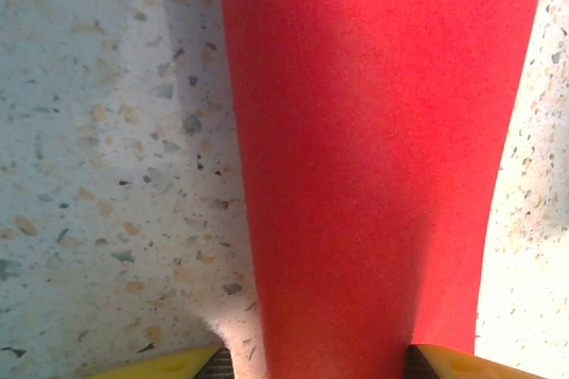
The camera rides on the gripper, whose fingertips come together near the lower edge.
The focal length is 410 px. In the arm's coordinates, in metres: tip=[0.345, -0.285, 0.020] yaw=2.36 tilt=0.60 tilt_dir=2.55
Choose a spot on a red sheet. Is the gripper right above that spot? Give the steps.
Red sheet: pixel (359, 182)
Spot straight below the gripper: (310, 358)
Error right in the image ~ 0.010 m
Error up in the image ~ 0.041 m
Image right, in the arm's axes = (cos(yaw), sin(yaw)) = (cos(2.36), sin(2.36)) = (-0.710, 0.704)
Image up, in the arm's axes = (-sin(yaw), cos(yaw)) = (-0.704, -0.710)
Move = error right * image right + error up * image up = 0.010 * (-0.710, 0.704) + 0.041 * (-0.704, -0.710) = (-0.036, -0.022) m
Target = tip + move = (0.345, -0.285) + (-0.036, -0.022) = (0.309, -0.307) m
Length of the move = sqrt((-0.036)**2 + (-0.022)**2) = 0.042 m
Lined up (within 0.02 m)? 0.042 >= 0.02, so no
